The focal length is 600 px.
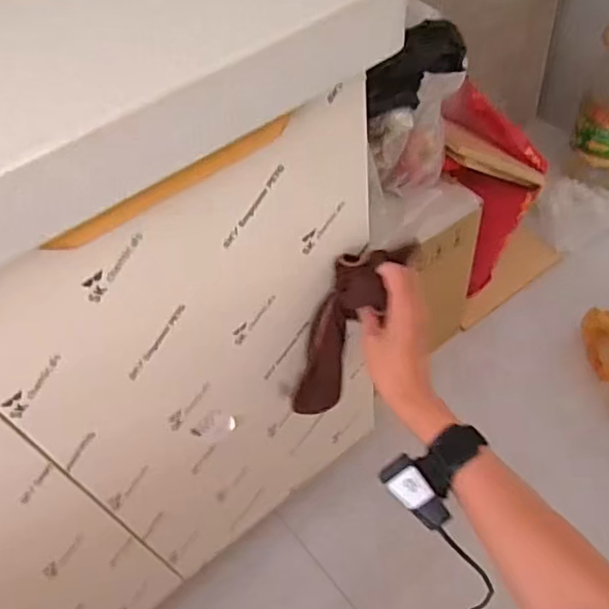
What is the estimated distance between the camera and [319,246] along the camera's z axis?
1.883 feet

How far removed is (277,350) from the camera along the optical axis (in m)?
0.646

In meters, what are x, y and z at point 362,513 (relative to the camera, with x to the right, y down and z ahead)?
(0.100, 0.355, 0.995)

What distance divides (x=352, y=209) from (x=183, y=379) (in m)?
0.226

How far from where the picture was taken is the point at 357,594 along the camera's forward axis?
37.39 inches

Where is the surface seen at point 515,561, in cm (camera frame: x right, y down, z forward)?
(16.7, 20.3, 45.1)

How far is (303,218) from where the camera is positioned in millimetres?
542

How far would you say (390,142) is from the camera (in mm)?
881

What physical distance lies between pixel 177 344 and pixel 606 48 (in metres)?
1.169

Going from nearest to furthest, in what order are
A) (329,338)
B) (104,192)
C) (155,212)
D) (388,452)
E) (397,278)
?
1. (104,192)
2. (155,212)
3. (397,278)
4. (329,338)
5. (388,452)

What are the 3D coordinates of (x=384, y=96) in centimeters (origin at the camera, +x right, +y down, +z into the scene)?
(11.5, -29.3, 86.7)

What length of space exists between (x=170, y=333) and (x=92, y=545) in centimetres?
28.1

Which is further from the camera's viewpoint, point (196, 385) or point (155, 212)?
point (196, 385)

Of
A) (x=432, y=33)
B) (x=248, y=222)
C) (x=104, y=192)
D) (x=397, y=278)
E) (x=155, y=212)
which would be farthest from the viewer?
(x=432, y=33)

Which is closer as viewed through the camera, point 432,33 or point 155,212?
point 155,212

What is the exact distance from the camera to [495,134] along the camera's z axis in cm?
106.3

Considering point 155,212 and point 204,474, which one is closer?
point 155,212

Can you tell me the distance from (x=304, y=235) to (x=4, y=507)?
13.53 inches

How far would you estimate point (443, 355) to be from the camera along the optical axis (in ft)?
4.212

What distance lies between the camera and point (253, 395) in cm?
66.6

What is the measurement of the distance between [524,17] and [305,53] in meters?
1.130

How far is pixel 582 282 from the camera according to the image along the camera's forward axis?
135.9 centimetres

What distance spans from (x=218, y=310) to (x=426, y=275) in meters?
0.514
